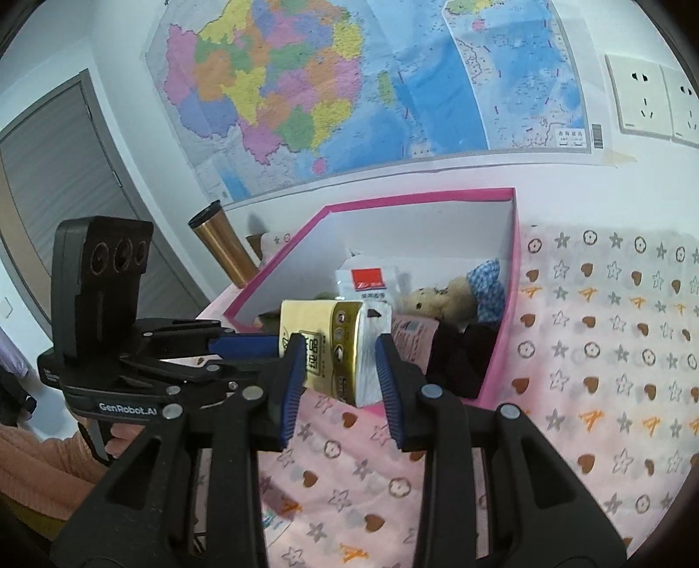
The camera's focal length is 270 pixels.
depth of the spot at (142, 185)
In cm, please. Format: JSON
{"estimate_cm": 112.0}
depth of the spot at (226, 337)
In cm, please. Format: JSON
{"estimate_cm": 17.0}
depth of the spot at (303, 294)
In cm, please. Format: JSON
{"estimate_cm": 40.4}
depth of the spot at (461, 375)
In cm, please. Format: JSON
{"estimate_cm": 18.8}
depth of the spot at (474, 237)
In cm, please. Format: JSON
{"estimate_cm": 31.1}
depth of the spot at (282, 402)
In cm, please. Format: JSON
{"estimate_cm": 7.3}
